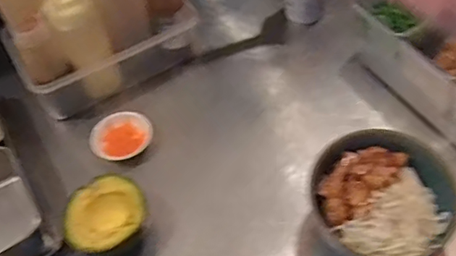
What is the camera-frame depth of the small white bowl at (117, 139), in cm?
70.1
